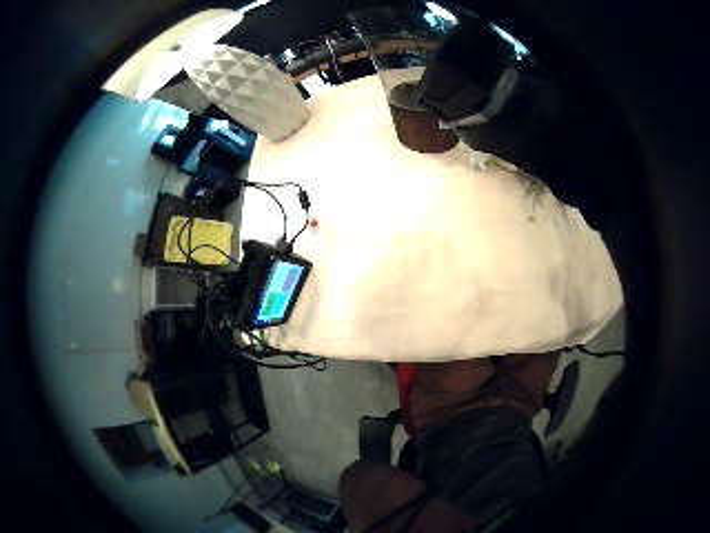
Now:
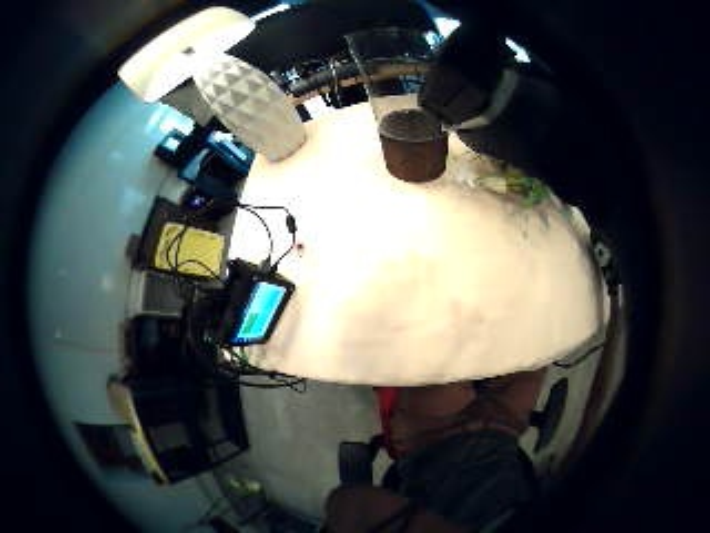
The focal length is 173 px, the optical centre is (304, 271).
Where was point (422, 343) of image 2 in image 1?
[441, 316]
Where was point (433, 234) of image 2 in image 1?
[447, 206]
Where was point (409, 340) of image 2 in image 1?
[427, 314]
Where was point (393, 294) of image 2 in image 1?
[410, 267]
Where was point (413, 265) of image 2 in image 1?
[429, 238]
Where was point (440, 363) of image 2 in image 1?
[458, 336]
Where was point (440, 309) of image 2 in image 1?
[457, 282]
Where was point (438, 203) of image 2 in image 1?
[450, 174]
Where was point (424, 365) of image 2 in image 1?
[443, 339]
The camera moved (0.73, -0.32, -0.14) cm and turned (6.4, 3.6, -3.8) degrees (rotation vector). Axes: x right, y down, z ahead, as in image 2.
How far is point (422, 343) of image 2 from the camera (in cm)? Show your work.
Same point in image 1: (441, 316)
Lens distortion: too large to triangulate
Estimated depth ≈ 18.5 cm
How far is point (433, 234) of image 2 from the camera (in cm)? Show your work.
Same point in image 1: (447, 206)
Lens distortion: too large to triangulate
Estimated depth ≈ 20.4 cm
